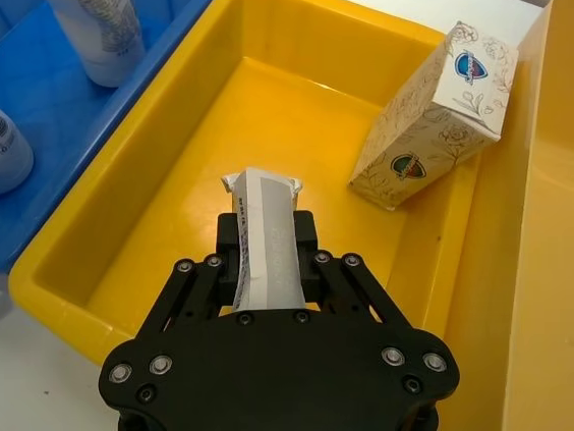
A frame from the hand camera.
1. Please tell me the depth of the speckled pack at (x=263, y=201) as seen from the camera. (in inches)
6
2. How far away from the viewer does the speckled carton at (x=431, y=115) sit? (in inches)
7
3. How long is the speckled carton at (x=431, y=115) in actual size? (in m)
0.11
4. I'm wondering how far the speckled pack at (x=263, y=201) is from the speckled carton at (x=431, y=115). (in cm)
9
